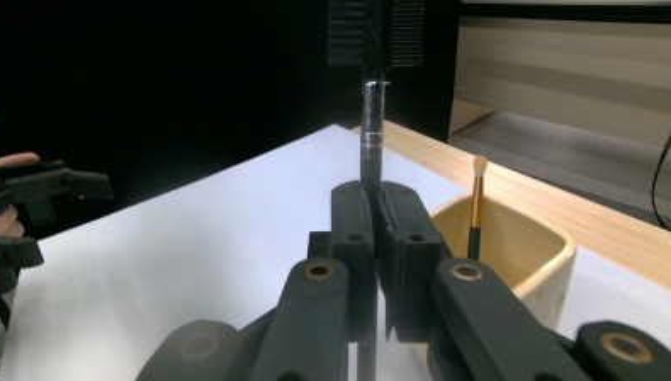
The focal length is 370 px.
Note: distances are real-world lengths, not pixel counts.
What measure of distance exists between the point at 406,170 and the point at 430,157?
3.11 inches

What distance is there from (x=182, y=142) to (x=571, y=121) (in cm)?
132.6

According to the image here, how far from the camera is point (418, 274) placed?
74 millimetres

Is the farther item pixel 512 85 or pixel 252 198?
pixel 512 85

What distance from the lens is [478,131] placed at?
191.4 centimetres

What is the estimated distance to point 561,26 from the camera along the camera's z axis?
124.2 centimetres

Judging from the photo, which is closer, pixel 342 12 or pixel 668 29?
pixel 342 12

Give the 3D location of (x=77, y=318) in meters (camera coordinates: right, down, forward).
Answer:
(-0.260, 0.129, 0.370)

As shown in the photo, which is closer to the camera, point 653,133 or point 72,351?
point 72,351

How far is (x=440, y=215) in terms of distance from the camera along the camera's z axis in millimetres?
252

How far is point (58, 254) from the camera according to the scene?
0.471 m

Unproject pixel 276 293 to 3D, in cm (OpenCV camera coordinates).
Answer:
(-5.8, 10.0, 35.9)

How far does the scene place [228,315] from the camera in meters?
0.345

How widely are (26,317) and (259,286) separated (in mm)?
249

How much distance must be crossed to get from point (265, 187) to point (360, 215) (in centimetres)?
45.3

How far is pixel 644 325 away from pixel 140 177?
84.8cm

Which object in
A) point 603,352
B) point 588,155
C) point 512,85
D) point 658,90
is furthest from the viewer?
point 588,155

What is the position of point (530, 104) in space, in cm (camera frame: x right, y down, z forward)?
(77.1, -33.9, 144.5)

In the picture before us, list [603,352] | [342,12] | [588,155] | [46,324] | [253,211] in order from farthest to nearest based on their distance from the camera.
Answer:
[588,155] > [253,211] > [46,324] > [342,12] > [603,352]

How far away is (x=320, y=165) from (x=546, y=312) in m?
0.391

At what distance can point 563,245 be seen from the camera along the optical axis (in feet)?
0.698

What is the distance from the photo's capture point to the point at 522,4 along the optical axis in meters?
0.955

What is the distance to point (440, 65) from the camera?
1248 millimetres
